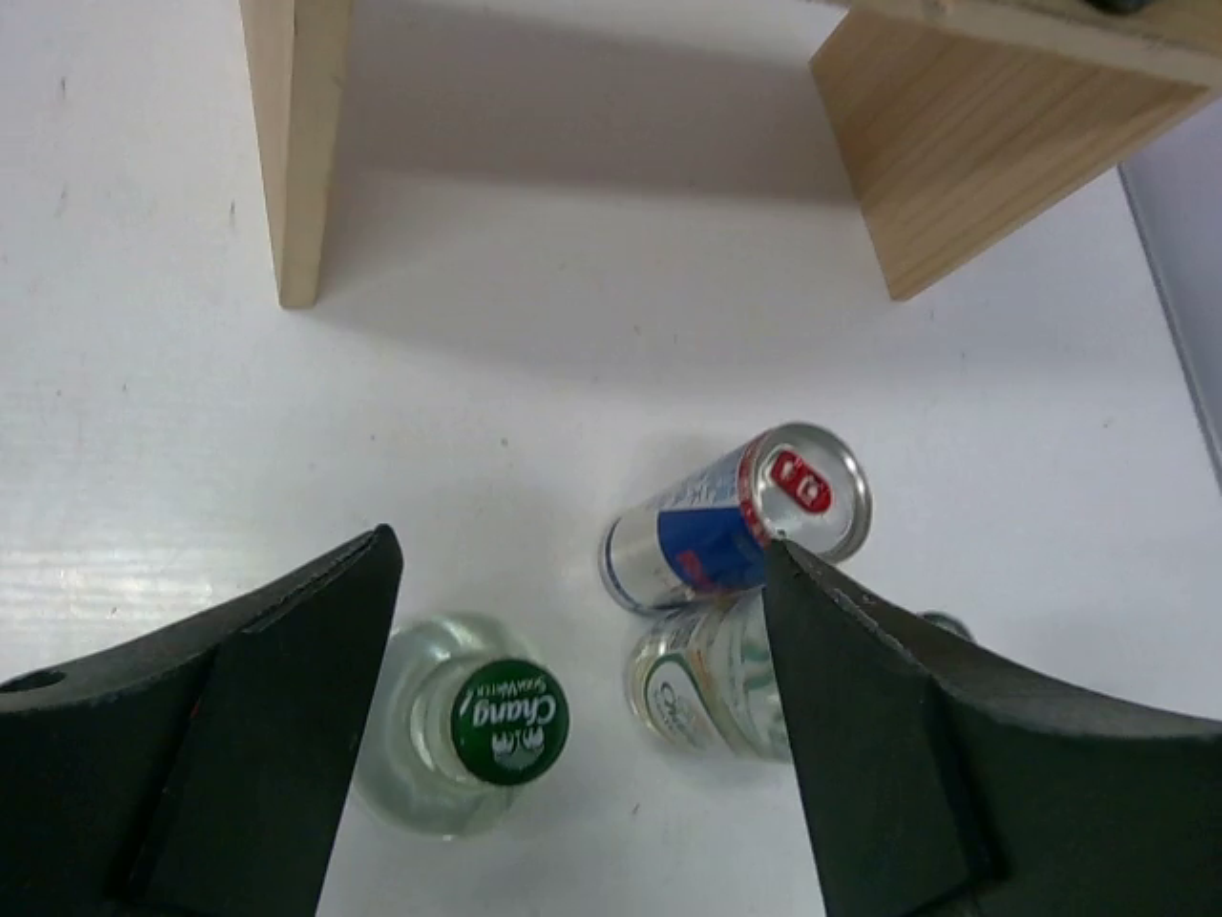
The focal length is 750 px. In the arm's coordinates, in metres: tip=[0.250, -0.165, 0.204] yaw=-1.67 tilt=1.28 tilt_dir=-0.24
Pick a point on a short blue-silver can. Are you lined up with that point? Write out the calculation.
Short blue-silver can: pixel (736, 520)
Spot straight below the gripper: (399, 652)
Gap right in the picture ≈ 0.087 m
Gap up in the picture ≈ 0.038 m
Picture right, in the arm's axes = (cos(yaw), sin(yaw)) = (cos(-1.67), sin(-1.67)) = (-0.099, -0.995)
Picture up, in the arm's axes = (-sin(yaw), cos(yaw)) = (0.995, -0.099)
Move = gap right × picture right + gap up × picture up = 0.087 × (-0.099, -0.995) + 0.038 × (0.995, -0.099) = (0.029, -0.090) m
New position = tip + move = (0.250, -0.165) + (0.029, -0.090) = (0.279, -0.255) m
Distance to move = √(0.029² + (-0.090)²) = 0.095 m
Lined up (within 0.02 m)? 0.095 ≥ 0.02, so no
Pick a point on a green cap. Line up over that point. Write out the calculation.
Green cap: pixel (487, 723)
Spot straight below the gripper: (399, 652)
Gap right in the picture ≈ -0.009 m (measured in the arm's xy plane; from this camera angle, the point appears right of the landing spot)
Gap up in the picture ≈ -0.032 m
Picture right, in the arm's axes = (cos(yaw), sin(yaw)) = (cos(-1.67), sin(-1.67)) = (-0.099, -0.995)
Picture up, in the arm's axes = (-sin(yaw), cos(yaw)) = (0.995, -0.099)
Move = gap right × picture right + gap up × picture up = -0.009 × (-0.099, -0.995) + (-0.032) × (0.995, -0.099) = (-0.031, 0.012) m
New position = tip + move = (0.250, -0.165) + (-0.031, 0.012) = (0.219, -0.153) m
Distance to move = √((-0.031)² + 0.012²) = 0.033 m
Lined up before the move (within 0.02 m)? 0.033 ≥ 0.02, so no
